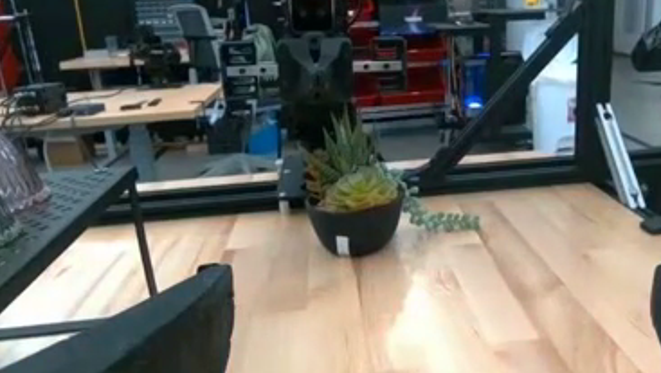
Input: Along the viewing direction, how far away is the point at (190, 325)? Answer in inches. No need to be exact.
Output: 3
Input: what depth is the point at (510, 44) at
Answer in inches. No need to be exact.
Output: 139
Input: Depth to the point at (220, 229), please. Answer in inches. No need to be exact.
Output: 29
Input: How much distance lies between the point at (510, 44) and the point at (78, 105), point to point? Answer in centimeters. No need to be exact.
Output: 246
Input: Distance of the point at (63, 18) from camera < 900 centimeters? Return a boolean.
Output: true
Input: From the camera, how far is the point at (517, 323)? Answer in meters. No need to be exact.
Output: 0.46
